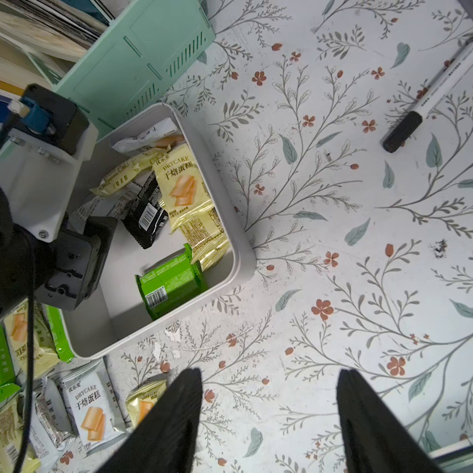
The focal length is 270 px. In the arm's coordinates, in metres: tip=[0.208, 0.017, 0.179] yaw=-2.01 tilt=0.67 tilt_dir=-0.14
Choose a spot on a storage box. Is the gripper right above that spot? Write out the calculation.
Storage box: pixel (111, 321)
Spot straight below the gripper: (312, 318)
Gap right in the image ~ -0.231 m
Gap up in the image ~ -0.011 m
Image right, in the arm's axes = (cos(yaw), sin(yaw)) = (cos(-2.01), sin(-2.01)) = (-0.425, -0.905)
Image up, in the arm's axes = (-sin(yaw), cos(yaw)) = (0.905, -0.425)
Move = gap right * image right + gap up * image up = -0.231 * (-0.425, -0.905) + (-0.011) * (0.905, -0.425) = (0.088, 0.214) m
Goal = tip + move = (0.208, 0.017) + (0.088, 0.214) = (0.296, 0.231) m
Length of the move = sqrt(0.088**2 + 0.214**2) = 0.231 m
Lined up (within 0.02 m)? 0.231 >= 0.02, so no
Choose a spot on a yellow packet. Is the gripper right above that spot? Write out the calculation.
Yellow packet: pixel (185, 201)
Spot straight below the gripper: (312, 318)
Gap right in the image ~ -0.116 m
Gap up in the image ~ 0.103 m
Image right, in the arm's axes = (cos(yaw), sin(yaw)) = (cos(-2.01), sin(-2.01)) = (-0.425, -0.905)
Image up, in the arm's axes = (-sin(yaw), cos(yaw)) = (0.905, -0.425)
Move = gap right * image right + gap up * image up = -0.116 * (-0.425, -0.905) + 0.103 * (0.905, -0.425) = (0.143, 0.061) m
Goal = tip + move = (0.208, 0.017) + (0.143, 0.061) = (0.351, 0.078) m
Length of the move = sqrt(0.143**2 + 0.061**2) = 0.155 m
Lined up (within 0.02 m)? 0.155 >= 0.02, so no
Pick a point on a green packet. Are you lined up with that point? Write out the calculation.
Green packet: pixel (171, 283)
Spot straight below the gripper: (312, 318)
Gap right in the image ~ -0.146 m
Gap up in the image ~ 0.030 m
Image right, in the arm's axes = (cos(yaw), sin(yaw)) = (cos(-2.01), sin(-2.01)) = (-0.425, -0.905)
Image up, in the arm's axes = (-sin(yaw), cos(yaw)) = (0.905, -0.425)
Move = gap right * image right + gap up * image up = -0.146 * (-0.425, -0.905) + 0.030 * (0.905, -0.425) = (0.089, 0.119) m
Goal = tip + move = (0.208, 0.017) + (0.089, 0.119) = (0.297, 0.136) m
Length of the move = sqrt(0.089**2 + 0.119**2) = 0.149 m
Lined up (within 0.02 m)? 0.149 >= 0.02, so no
